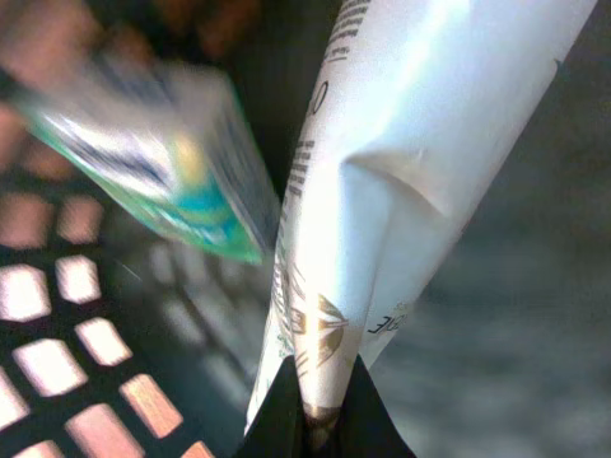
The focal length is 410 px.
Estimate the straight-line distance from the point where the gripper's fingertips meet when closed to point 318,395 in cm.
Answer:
2.2

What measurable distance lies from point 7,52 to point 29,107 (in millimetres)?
17

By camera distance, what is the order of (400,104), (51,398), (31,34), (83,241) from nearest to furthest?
(400,104) < (31,34) < (51,398) < (83,241)

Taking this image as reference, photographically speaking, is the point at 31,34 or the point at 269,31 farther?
the point at 269,31

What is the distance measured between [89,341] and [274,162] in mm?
101

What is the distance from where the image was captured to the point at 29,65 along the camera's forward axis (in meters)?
0.11

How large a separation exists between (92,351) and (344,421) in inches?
5.20

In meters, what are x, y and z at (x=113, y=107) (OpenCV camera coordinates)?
(-0.051, -0.033, 0.113)

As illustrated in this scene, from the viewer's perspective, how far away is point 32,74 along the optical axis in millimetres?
115

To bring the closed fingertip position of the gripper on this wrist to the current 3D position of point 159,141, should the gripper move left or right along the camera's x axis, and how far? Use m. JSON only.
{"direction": "left", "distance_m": 0.042}

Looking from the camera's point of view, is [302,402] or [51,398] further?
[51,398]

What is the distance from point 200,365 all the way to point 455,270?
116mm

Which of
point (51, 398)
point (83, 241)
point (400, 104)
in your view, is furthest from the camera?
point (83, 241)

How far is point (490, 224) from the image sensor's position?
145 mm

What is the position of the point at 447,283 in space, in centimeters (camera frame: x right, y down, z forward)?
(5.3, 2.0, 15.2)

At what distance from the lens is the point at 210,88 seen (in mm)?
113

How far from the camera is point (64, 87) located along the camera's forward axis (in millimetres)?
117

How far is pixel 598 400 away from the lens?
5.45 inches

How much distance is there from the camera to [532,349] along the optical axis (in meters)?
0.14

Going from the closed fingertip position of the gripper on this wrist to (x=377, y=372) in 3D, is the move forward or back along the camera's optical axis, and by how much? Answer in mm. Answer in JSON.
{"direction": "forward", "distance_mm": 69}

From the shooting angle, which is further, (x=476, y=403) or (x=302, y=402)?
(x=476, y=403)

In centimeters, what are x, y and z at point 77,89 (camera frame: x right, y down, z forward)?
(-6.3, -3.8, 11.6)

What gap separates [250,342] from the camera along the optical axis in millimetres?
180

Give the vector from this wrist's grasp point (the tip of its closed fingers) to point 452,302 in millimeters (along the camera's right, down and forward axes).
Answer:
(51, -6, 57)

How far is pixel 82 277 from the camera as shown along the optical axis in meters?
0.17

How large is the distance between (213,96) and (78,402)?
0.12m

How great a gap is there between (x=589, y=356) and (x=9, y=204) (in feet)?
0.68
